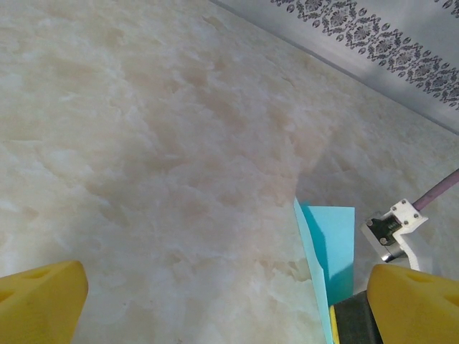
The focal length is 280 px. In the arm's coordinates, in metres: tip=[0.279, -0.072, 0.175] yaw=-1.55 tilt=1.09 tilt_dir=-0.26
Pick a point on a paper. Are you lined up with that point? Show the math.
Paper: pixel (327, 232)
Spot straight below the gripper: (129, 319)
Offset right in the picture ~ 0.179 m
Offset up in the picture ~ 0.086 m
Picture right, in the arm's axes = (cos(yaw), sin(yaw)) = (cos(-1.55), sin(-1.55)) = (0.021, -1.000)
Picture up, in the arm's axes = (-sin(yaw), cos(yaw)) = (1.000, 0.021)
Move = offset right * picture right + offset up * picture up = 0.179 * (0.021, -1.000) + 0.086 * (1.000, 0.021) = (0.090, -0.177) m
Target = tip + move = (0.279, -0.072) + (0.090, -0.177) = (0.369, -0.249) m
Distance to move = sqrt(0.090**2 + (-0.177)**2) = 0.199 m
Lined up (within 0.02 m)? 0.199 >= 0.02, so no
